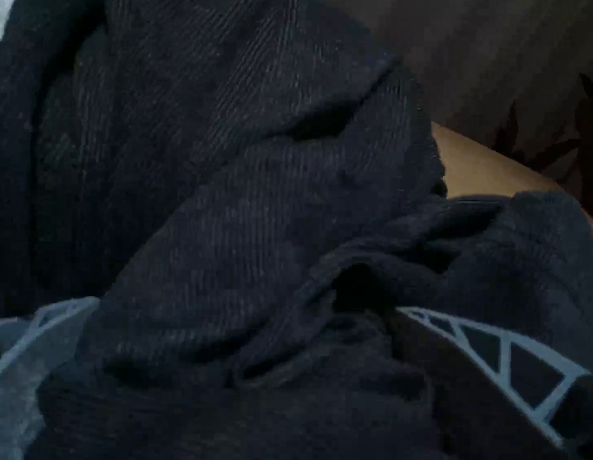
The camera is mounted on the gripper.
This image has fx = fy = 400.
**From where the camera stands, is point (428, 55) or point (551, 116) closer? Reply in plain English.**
It looks like point (428, 55) is nearer.

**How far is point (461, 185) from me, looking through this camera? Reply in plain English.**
It's roughly 17.0 inches from the lens.

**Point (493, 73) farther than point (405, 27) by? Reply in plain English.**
6.5 inches.

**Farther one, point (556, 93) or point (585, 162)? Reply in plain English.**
Point (556, 93) is more distant.

